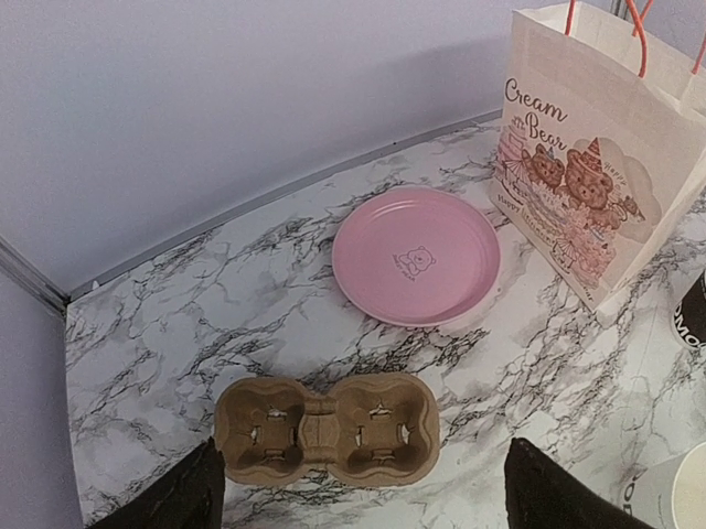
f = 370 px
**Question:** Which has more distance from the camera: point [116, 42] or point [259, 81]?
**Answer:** Probably point [259, 81].

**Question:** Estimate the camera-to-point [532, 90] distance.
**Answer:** I'd say 30.6 cm.

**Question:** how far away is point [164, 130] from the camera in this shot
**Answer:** That's 42.0 cm.

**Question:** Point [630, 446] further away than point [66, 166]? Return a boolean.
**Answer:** false

